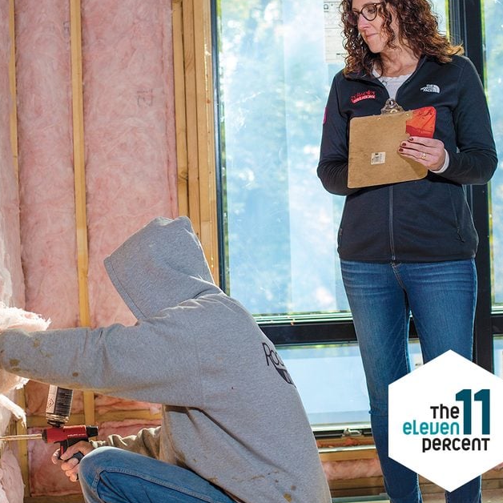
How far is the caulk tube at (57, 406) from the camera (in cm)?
179.8
